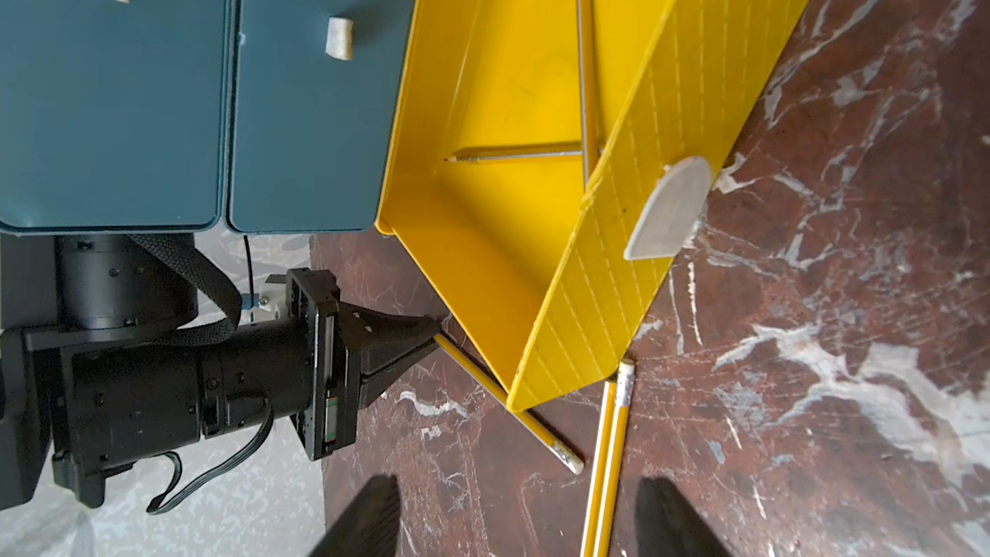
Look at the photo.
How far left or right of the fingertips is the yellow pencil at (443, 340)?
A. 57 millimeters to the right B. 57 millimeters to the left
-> B
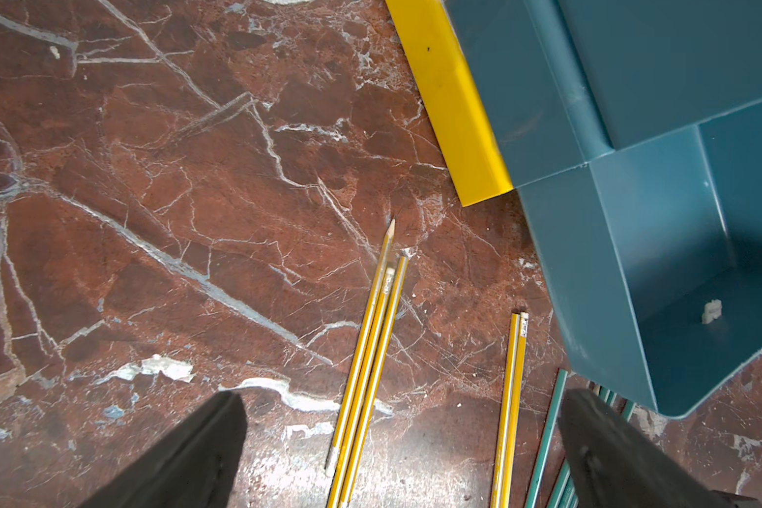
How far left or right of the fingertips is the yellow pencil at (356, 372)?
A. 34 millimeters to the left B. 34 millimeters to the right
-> A
